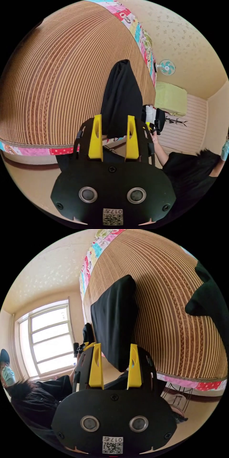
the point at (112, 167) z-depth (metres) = 0.05
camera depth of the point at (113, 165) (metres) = 0.05
